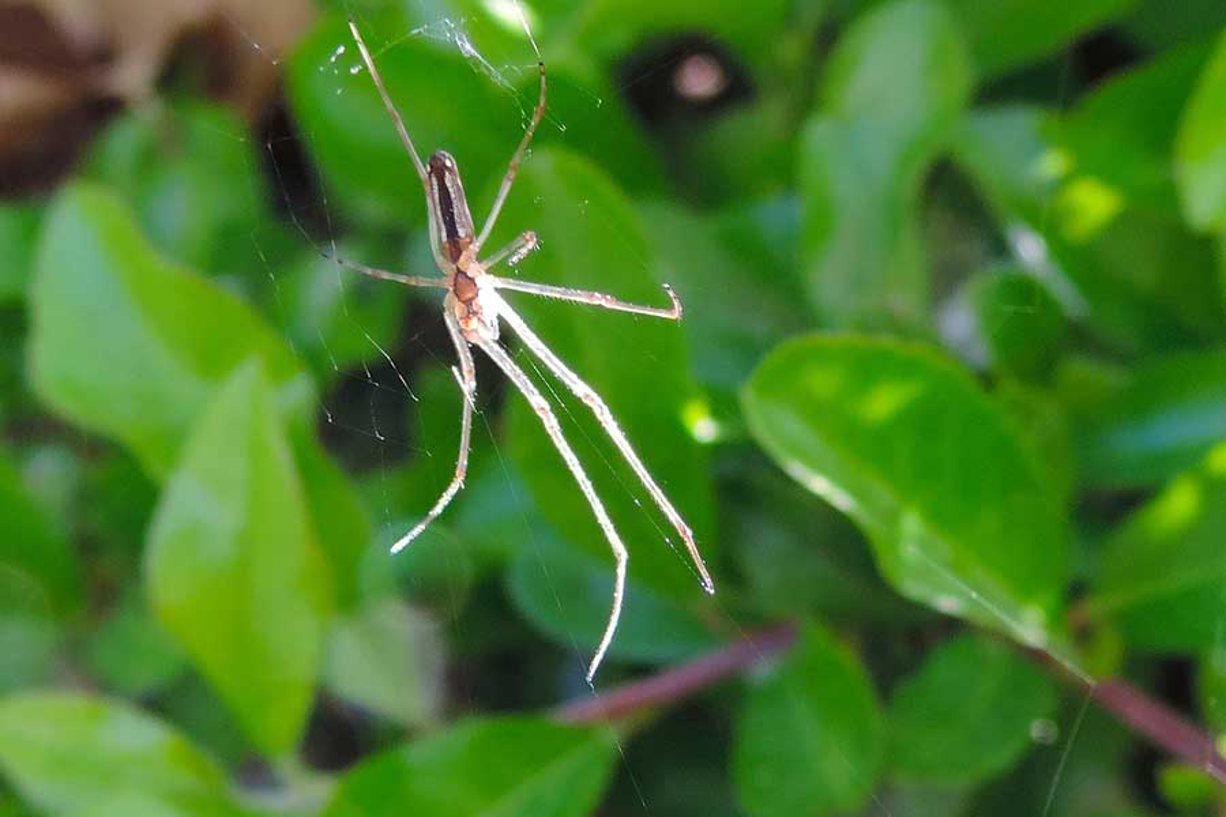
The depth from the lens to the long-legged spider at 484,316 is 133 mm.
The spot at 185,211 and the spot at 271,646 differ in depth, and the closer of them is the spot at 271,646.
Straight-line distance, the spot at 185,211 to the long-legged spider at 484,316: 32 mm.
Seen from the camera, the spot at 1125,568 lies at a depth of 119 mm.
